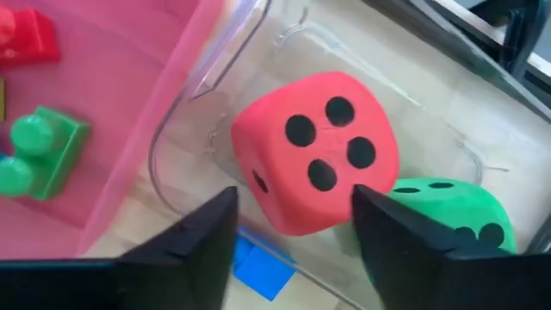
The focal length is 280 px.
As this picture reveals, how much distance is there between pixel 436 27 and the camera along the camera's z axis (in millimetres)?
247

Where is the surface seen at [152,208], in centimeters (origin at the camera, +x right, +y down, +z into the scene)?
(-10.2, 4.5, 23.4)

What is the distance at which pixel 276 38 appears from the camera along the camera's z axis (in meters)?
0.24

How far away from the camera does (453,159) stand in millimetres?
262

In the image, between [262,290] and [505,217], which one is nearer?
[505,217]

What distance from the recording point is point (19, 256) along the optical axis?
8.90 inches

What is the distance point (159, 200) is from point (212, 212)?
17.3 centimetres

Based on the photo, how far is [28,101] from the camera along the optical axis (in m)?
0.22

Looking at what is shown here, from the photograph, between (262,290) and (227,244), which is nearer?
(227,244)

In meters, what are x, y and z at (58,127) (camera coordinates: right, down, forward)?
(-0.151, -0.019, 0.194)

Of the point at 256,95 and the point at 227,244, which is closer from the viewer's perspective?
the point at 227,244

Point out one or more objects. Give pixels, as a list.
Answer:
- clear plastic container [284,43]
- red die [314,164]

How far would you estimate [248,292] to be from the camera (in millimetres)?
247

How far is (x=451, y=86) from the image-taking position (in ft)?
0.85

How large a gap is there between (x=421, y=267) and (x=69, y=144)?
23.2cm

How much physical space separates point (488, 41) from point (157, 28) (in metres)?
0.28

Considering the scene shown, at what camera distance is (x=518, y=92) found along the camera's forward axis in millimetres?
259

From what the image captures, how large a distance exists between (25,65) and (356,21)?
270 millimetres
